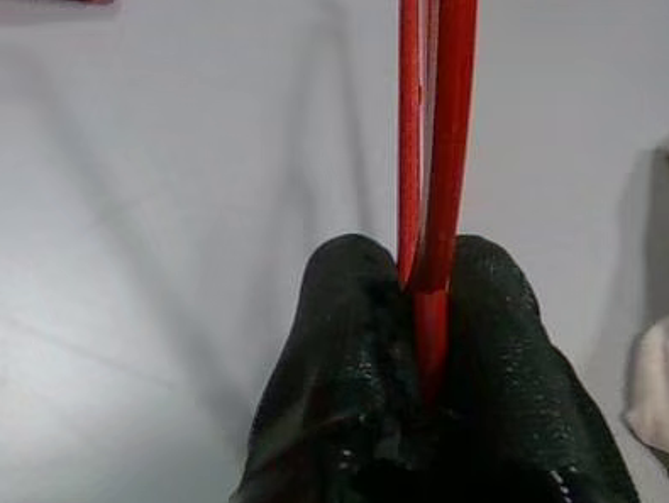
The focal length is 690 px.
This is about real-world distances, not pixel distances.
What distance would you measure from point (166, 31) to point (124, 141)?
0.262ft

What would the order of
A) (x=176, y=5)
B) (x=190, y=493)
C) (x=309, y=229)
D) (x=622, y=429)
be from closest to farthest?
1. (x=190, y=493)
2. (x=622, y=429)
3. (x=309, y=229)
4. (x=176, y=5)

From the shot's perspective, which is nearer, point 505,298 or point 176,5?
point 505,298

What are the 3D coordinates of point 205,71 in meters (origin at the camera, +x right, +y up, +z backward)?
(-0.051, 0.071, -0.269)

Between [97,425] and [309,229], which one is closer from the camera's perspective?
[97,425]

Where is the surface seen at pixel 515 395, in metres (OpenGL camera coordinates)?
(0.017, -0.013, -0.063)

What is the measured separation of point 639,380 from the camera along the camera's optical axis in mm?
198

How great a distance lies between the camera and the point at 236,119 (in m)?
0.251

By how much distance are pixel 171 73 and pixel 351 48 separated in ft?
0.296

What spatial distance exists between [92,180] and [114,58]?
0.072 m

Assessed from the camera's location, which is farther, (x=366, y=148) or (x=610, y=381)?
(x=366, y=148)

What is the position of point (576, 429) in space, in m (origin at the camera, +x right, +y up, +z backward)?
(0.022, -0.016, -0.062)

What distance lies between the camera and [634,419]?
18.8 centimetres

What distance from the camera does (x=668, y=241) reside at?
260 mm

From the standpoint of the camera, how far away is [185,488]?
5.95 inches

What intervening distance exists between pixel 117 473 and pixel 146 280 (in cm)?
5.5

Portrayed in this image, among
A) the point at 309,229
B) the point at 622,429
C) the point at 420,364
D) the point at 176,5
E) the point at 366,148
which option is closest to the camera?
the point at 420,364

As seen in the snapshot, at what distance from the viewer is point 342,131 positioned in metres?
0.261

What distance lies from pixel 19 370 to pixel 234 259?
0.064m

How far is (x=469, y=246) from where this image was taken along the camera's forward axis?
83 mm

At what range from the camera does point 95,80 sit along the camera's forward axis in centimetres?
24.7

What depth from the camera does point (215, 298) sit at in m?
0.189

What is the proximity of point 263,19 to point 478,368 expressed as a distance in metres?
0.278
